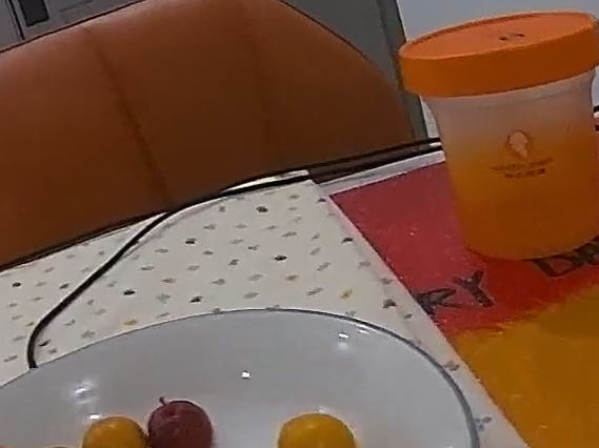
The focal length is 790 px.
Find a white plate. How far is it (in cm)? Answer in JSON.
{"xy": [252, 370], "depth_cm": 28.9}
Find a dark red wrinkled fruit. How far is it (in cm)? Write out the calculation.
Location: (182, 432)
Edge pixels: (147, 435), (212, 435)
Span in the image = 212 - 147 = 65 px
True span ~ 2.2 cm
Depth = focal length * true span / span in the image = 790 * 2.2 / 65 = 26.7 cm
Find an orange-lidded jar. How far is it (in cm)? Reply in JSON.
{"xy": [503, 86], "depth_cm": 31.4}
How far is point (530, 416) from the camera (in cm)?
25.8
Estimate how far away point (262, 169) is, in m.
0.740
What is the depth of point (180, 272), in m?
0.461
